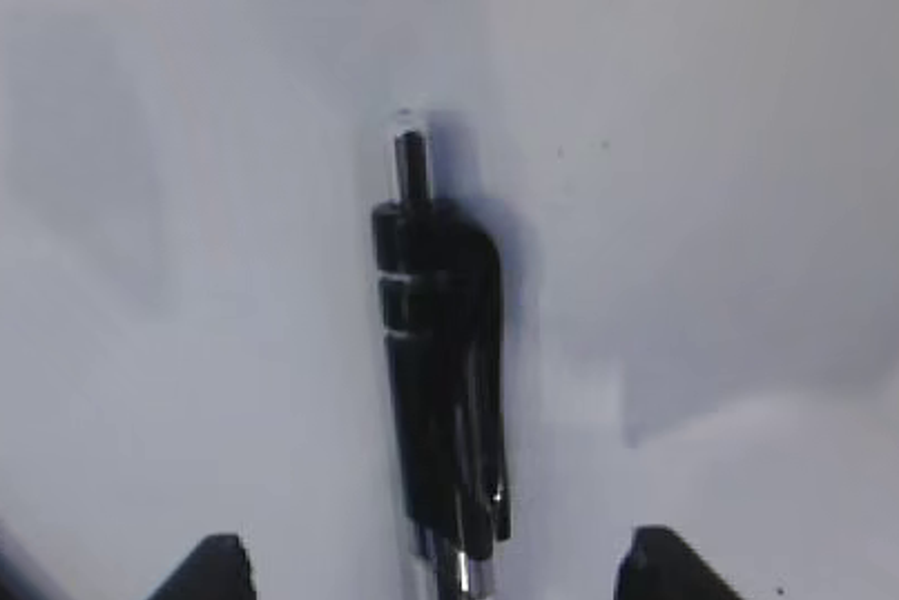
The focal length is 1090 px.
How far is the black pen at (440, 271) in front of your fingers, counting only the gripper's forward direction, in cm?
2.6 cm

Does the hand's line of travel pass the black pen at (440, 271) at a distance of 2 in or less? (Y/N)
Y

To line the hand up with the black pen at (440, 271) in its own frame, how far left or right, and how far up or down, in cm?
right: 0.2 cm, up: 2.4 cm

